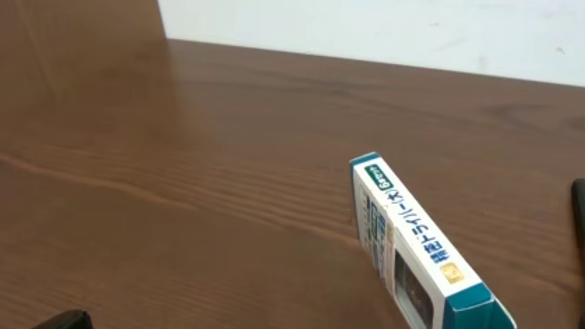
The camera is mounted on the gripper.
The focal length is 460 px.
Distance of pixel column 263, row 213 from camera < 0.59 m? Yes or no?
yes
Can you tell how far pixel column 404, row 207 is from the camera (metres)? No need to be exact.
about 0.25 m
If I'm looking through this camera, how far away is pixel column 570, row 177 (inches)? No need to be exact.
about 15 in
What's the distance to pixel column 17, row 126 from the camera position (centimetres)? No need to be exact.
about 55 cm
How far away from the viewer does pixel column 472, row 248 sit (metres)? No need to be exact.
about 0.32 m
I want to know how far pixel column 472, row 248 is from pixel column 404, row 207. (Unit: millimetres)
about 108 mm
